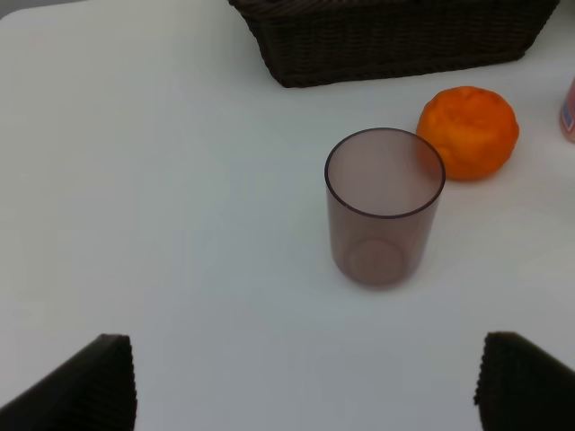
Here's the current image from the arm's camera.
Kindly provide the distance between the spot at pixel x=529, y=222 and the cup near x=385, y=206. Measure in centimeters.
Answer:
11.7 cm.
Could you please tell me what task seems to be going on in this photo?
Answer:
A gripper seems to be reaching toward a cup on a white surface, perhaps to pick it up.
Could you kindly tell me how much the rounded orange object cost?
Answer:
I'm sorry, but I can't tell from the photo how much the orange object cost.
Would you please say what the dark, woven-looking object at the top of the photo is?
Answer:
It appears to be a dark woven basket.
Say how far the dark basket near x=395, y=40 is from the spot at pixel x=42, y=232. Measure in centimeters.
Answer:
33.6 cm.
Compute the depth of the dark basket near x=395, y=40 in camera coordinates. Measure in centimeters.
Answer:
47.8 cm.
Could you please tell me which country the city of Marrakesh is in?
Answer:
Morocco
